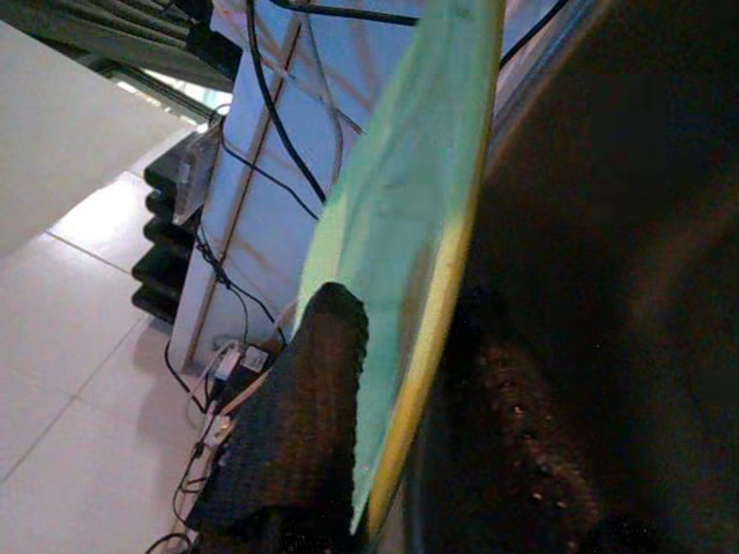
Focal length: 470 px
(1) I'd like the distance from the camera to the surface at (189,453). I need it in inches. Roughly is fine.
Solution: About 33 in.
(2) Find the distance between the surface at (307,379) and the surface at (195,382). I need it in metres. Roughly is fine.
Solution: About 0.94 m.
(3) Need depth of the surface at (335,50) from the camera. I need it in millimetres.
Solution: About 453 mm.
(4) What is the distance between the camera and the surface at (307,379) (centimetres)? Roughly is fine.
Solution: About 7 cm.
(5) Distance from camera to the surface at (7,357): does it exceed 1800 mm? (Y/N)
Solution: N.
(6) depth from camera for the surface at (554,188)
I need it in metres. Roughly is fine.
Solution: About 0.35 m.
